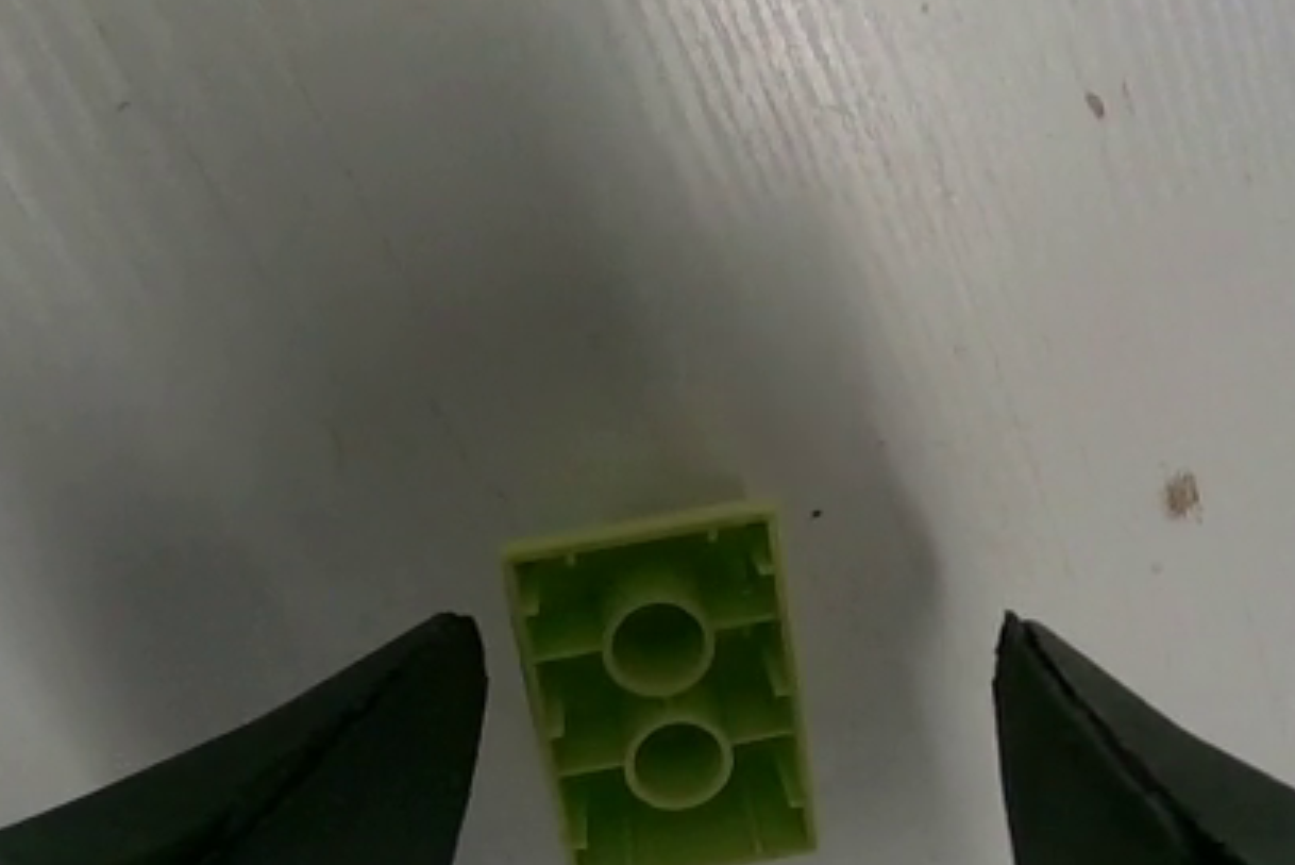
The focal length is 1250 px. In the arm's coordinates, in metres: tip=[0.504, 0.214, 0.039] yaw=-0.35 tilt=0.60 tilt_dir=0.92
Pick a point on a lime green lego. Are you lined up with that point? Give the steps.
Lime green lego: pixel (655, 652)
Where the gripper would land if lowered straight down: (736, 643)
Error right in the picture ≈ -0.009 m
Error up in the picture ≈ -0.001 m
Picture right, in the arm's axes = (cos(yaw), sin(yaw)) = (cos(-0.35), sin(-0.35)) = (0.939, -0.343)
Picture up, in the arm's axes = (-sin(yaw), cos(yaw)) = (0.343, 0.939)
Move = error right × picture right + error up × picture up = -0.009 × (0.939, -0.343) + (-0.001) × (0.343, 0.939) = (-0.009, 0.002) m
Goal = tip + move = (0.504, 0.214) + (-0.009, 0.002) = (0.495, 0.216) m
Distance to move = √((-0.009)² + 0.002²) = 0.009 m
Lined up (within 0.02 m)? 0.009 < 0.02, so yes
